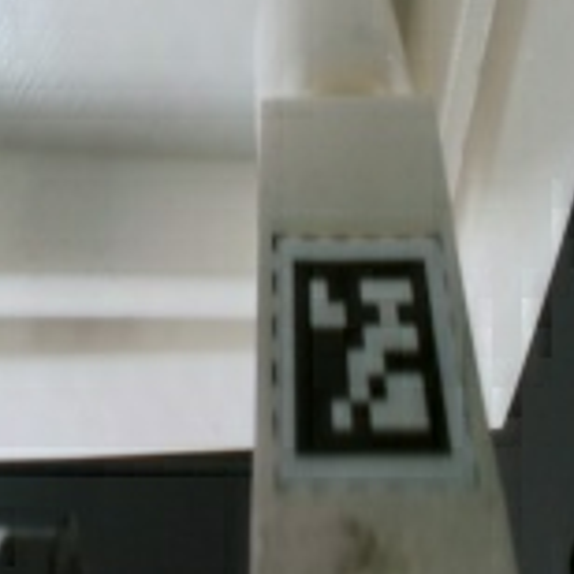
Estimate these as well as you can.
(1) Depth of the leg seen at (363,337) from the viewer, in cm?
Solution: 8.6
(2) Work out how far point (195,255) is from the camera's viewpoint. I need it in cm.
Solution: 13.9
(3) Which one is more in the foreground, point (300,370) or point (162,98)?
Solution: point (300,370)
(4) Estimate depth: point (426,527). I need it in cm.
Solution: 7.3
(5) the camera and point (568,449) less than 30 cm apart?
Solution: Yes
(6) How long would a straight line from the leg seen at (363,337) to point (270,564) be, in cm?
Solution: 2.4
